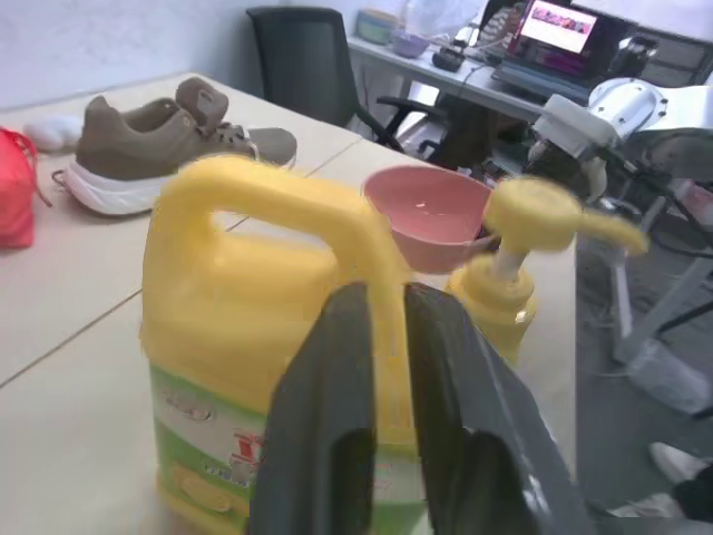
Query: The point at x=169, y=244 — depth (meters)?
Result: ~0.141 m
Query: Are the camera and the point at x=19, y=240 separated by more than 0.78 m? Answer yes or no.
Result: No
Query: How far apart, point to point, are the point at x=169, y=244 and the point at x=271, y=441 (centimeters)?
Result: ~9.5 cm
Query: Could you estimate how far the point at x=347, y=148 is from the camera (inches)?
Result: ~27.5 in
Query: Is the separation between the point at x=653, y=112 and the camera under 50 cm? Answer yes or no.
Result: Yes
